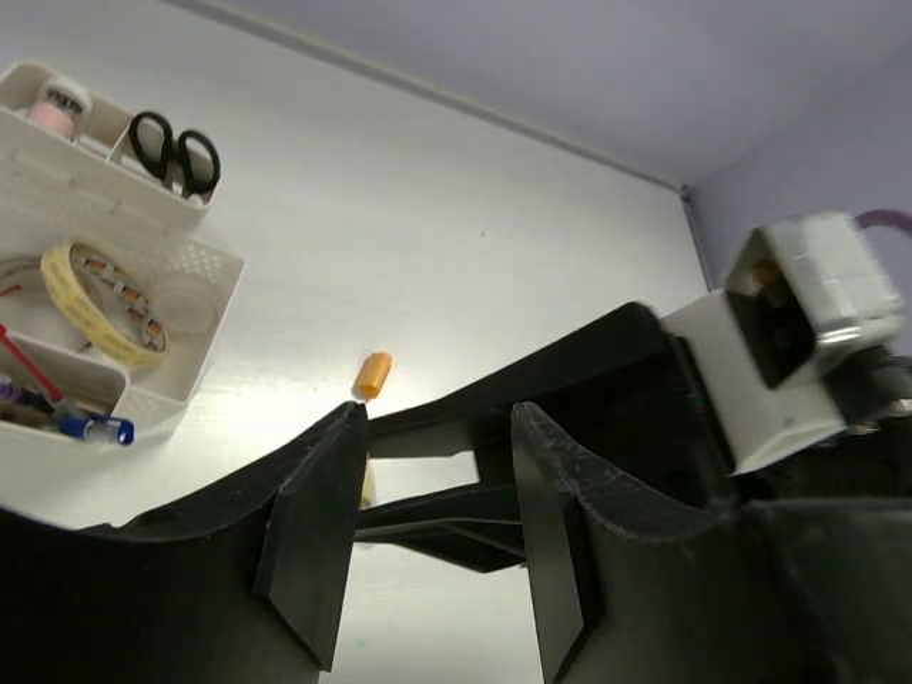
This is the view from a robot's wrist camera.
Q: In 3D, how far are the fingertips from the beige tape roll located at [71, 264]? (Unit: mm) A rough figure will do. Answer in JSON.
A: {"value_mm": 350}
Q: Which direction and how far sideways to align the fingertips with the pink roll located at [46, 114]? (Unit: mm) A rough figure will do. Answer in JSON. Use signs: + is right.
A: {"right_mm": -235}
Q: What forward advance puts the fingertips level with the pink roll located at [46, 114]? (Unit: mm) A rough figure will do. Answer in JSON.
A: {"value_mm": 229}
